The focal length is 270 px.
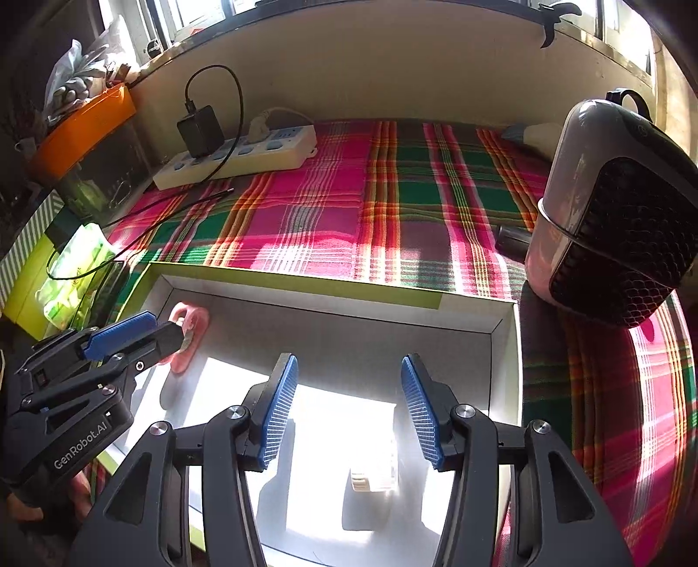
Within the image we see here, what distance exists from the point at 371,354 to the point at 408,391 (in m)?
0.037

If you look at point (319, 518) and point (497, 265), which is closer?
point (319, 518)

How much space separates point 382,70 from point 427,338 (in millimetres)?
352

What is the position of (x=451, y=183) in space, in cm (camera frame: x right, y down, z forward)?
(9.9, -10.3, 22.6)

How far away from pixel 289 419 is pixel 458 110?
41.3 cm

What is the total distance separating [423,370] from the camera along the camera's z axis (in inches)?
4.02

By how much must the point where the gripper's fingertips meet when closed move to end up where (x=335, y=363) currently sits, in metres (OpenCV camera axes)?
(-0.007, 0.002, 0.013)

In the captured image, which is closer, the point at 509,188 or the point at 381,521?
the point at 381,521

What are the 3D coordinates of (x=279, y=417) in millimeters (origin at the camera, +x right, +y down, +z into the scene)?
(-24, 45, 88)

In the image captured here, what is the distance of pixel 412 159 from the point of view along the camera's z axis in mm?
257

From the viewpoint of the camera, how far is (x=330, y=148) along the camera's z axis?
0.293m

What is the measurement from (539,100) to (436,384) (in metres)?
0.416

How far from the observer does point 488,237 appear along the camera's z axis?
7.24 inches

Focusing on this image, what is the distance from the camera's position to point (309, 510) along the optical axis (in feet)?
0.326

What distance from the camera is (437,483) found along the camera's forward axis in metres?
0.100

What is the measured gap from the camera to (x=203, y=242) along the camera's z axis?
22.2 centimetres

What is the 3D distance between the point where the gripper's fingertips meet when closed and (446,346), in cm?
5.4

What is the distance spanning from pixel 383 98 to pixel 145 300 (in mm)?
378

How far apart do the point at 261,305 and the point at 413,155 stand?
22.5 cm

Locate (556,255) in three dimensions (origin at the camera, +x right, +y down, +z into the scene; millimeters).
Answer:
(112, -20, 110)

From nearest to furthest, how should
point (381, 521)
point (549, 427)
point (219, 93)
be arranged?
point (549, 427) → point (381, 521) → point (219, 93)

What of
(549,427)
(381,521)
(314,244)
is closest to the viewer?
(549,427)

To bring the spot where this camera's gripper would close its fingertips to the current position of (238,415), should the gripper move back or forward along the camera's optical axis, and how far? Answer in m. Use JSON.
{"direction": "back", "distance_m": 0.055}

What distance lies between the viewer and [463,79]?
0.252 metres

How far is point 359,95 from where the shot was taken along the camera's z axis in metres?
0.308

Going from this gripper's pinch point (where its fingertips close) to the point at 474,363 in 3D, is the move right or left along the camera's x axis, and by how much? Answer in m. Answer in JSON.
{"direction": "right", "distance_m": 0.068}

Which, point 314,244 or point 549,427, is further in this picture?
point 314,244
